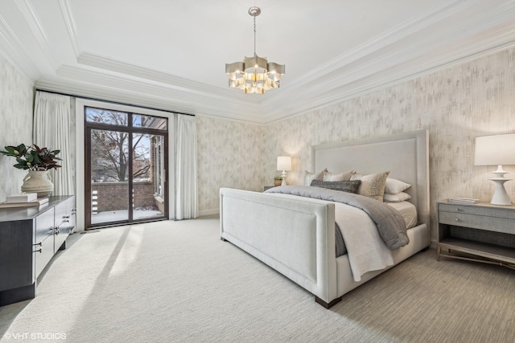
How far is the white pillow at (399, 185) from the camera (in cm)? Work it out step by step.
Opposite edges: (385, 184), (410, 187)
Real size ≈ 33.8 cm
Size in the image = √((410 - 385)² + (187 - 184)²) = 25 px
Focal length ≈ 220 px
Distance from the camera = focal length · real size / size in the image = 220 · 33.8 / 25 = 297.4 cm
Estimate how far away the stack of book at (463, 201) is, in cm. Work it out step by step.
Opposite edges: (447, 199), (478, 202)
Real size ≈ 32.6 cm
Size in the image = √((478 - 447)² + (202 - 199)²) = 31 px
Distance from the camera = focal length · real size / size in the image = 220 · 32.6 / 31 = 231.4 cm
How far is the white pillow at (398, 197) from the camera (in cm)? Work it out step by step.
Opposite edges: (383, 198), (410, 196)
Real size ≈ 35.2 cm
Size in the image = √((410 - 383)² + (198 - 196)²) = 27 px
Distance from the camera = focal length · real size / size in the image = 220 · 35.2 / 27 = 286.8 cm
